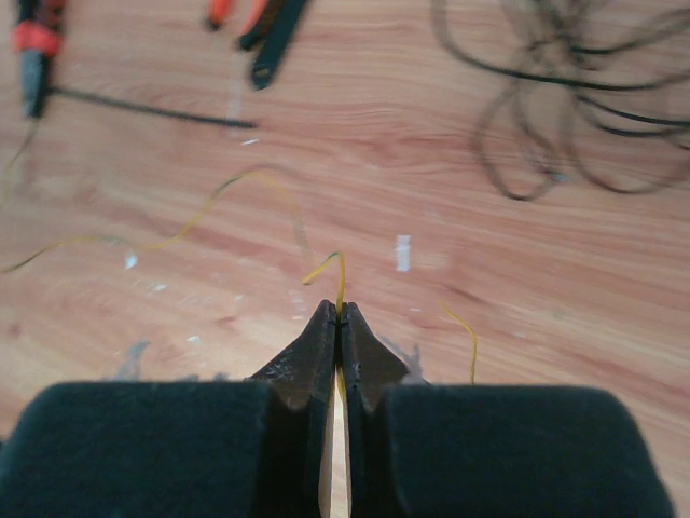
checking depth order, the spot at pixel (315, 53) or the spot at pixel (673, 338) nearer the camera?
The spot at pixel (673, 338).
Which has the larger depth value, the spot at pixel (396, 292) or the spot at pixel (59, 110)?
The spot at pixel (59, 110).
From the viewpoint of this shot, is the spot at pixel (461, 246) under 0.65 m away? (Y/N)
Y.
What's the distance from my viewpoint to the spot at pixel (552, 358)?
Approximately 0.266 m.
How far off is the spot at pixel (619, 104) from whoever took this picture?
Approximately 0.256 m.
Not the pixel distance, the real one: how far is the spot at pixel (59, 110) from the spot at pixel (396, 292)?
Approximately 0.387 m.
